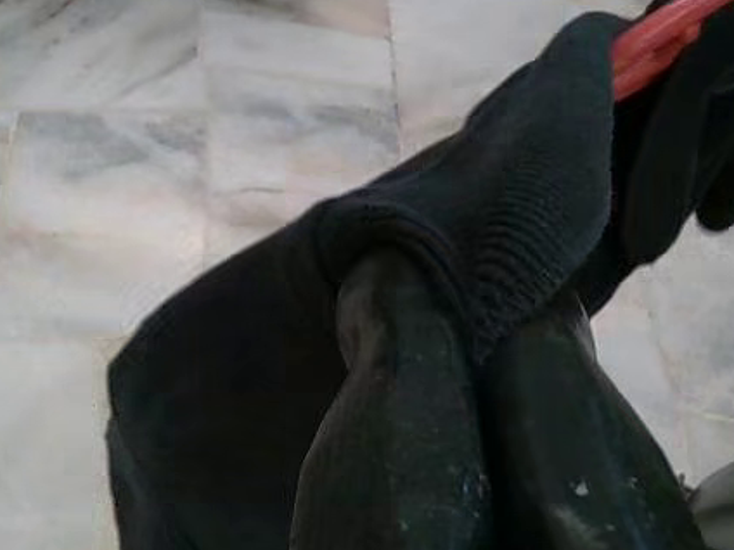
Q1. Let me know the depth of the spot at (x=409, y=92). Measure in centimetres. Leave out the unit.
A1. 108.2

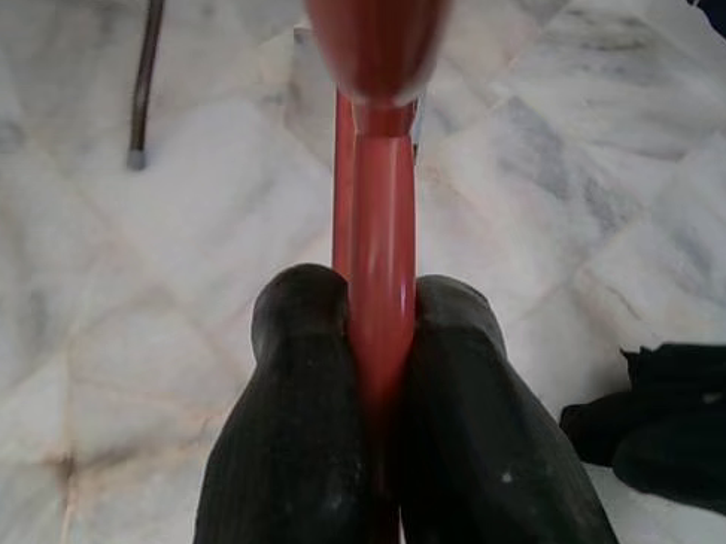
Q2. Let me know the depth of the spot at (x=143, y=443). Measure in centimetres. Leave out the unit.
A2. 67.8

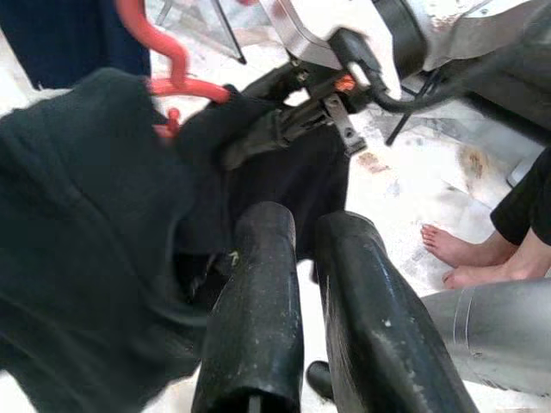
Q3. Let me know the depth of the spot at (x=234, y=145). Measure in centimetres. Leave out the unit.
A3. 21.1

